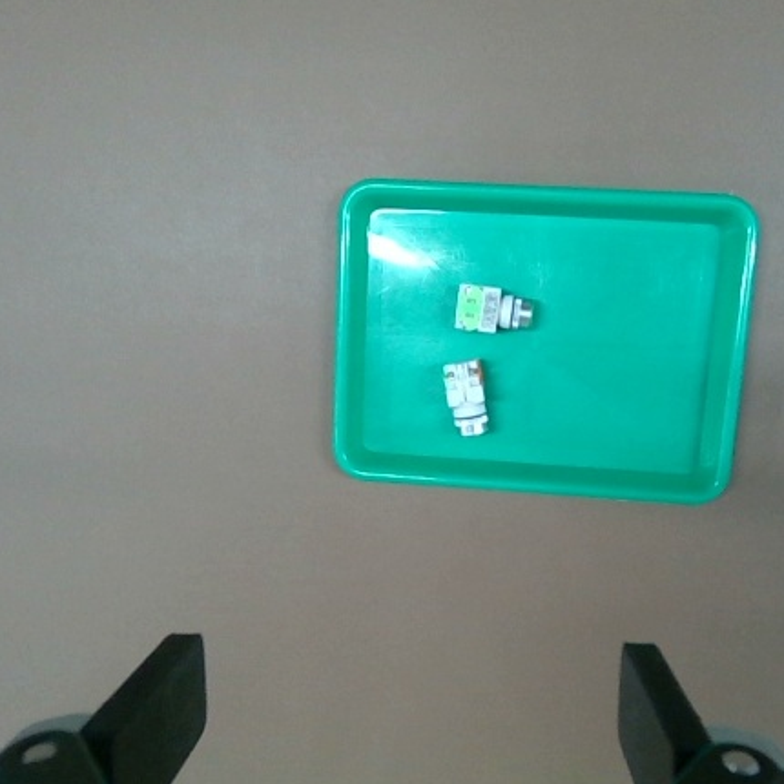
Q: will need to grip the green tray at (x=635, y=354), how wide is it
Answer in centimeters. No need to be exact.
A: 34 centimeters
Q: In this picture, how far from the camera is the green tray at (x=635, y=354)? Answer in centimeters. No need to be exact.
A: 60 centimeters
